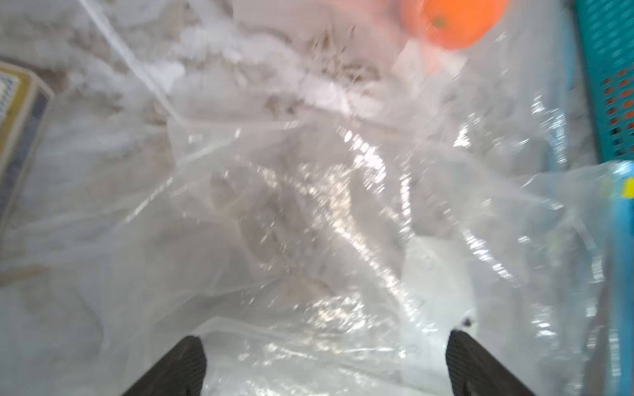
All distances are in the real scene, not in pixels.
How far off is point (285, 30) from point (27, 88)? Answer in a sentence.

The estimated distance from point (285, 30) to point (27, 88) is 0.131 metres.

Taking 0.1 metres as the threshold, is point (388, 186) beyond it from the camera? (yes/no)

yes

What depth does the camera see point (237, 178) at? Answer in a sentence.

Point (237, 178) is at a depth of 0.157 metres.

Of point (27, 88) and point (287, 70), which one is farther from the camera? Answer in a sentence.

Measured from the camera, the farther of point (287, 70) and point (27, 88) is point (287, 70).

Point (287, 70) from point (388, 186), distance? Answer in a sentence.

The straight-line distance between point (287, 70) and point (388, 186) is 0.097 metres.

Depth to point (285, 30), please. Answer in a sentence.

From the lens, point (285, 30) is about 0.181 metres away.

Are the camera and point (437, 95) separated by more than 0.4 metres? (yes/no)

no

